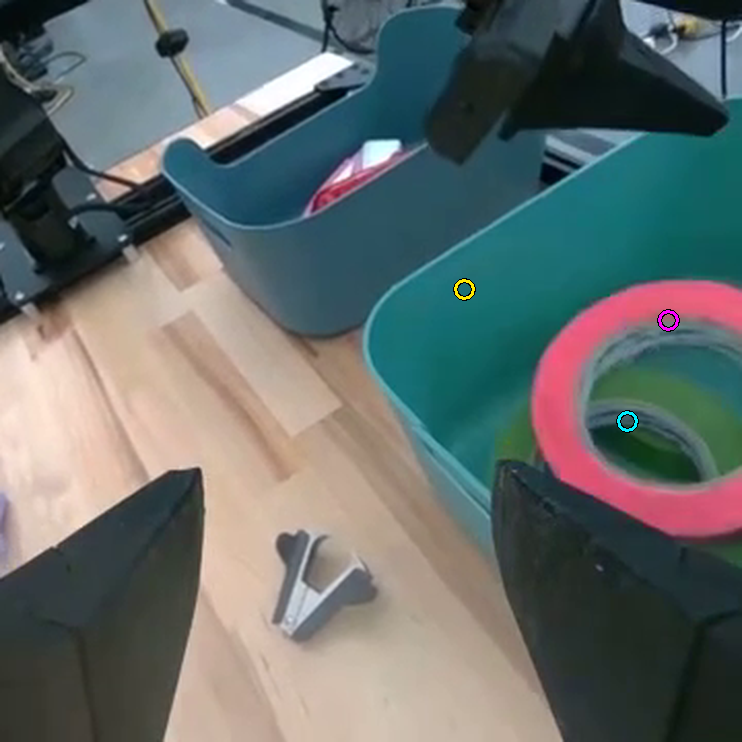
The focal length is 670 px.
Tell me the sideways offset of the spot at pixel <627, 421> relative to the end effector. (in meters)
right by 0.160 metres
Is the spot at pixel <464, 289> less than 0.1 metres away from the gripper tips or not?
no
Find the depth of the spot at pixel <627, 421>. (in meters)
0.337 metres
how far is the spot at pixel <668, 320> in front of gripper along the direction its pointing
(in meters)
0.211 metres
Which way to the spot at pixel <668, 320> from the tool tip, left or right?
right
